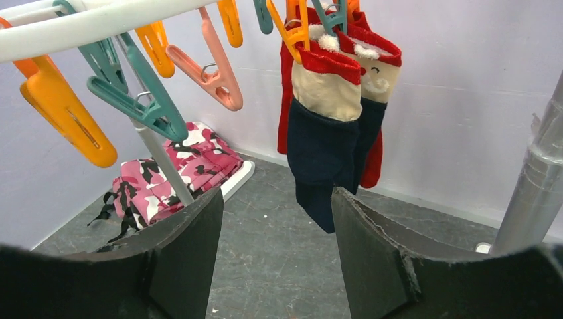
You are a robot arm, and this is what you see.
As far as I can tell, the spot at x=270, y=61 is 58.2 centimetres from the camera.
From the lens, the spot at x=18, y=32 is about 11.6 centimetres away.
The spot at x=209, y=212 lies at roughly 11.9 centimetres from the camera.
Out of the spot at x=166, y=85 and the spot at x=519, y=92, closest to the camera is the spot at x=519, y=92.
In camera coordinates, the spot at x=547, y=29 has a depth of 32.8 centimetres.
The depth of the spot at x=506, y=221 is 18.9 centimetres.
